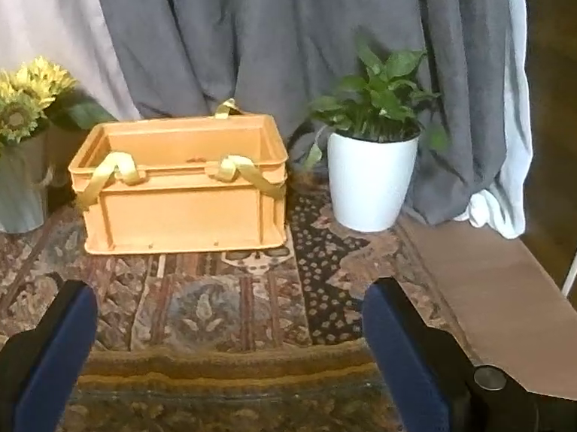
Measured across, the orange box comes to 0.28 metres.
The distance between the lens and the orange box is 0.61 metres.
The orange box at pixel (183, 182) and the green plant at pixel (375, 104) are 0.28 metres apart.
